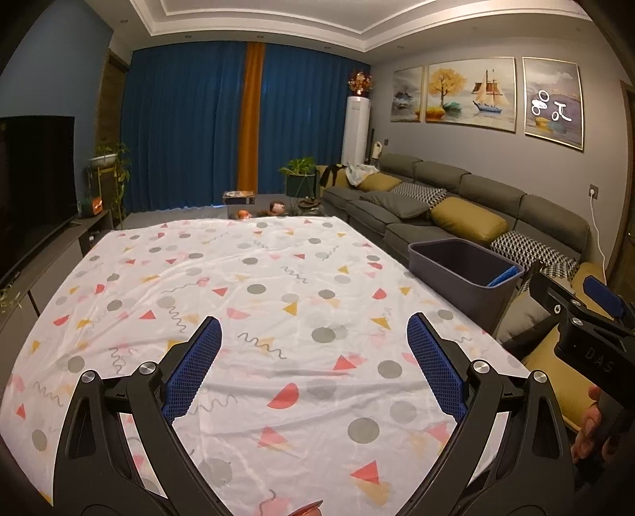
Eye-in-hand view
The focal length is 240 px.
Q: What's the distance between pixel x=252, y=96 and the dark grey bin at x=464, y=270 (cm)?
A: 321.8
Q: Is the white cloth at x=258, y=293 in front of the dark grey bin at x=464, y=270, as seen from the camera?
A: yes
Q: If I drew a straight line from pixel x=246, y=371 to the white cloth at x=258, y=293, how long would it be (cm)?
A: 15.9
Q: How far from the camera would you say the potted plant at x=301, y=178 is (cm)?
A: 144.2
Q: how far away is pixel x=134, y=197 from the camera in this shot
Measure in cm.
A: 256.0
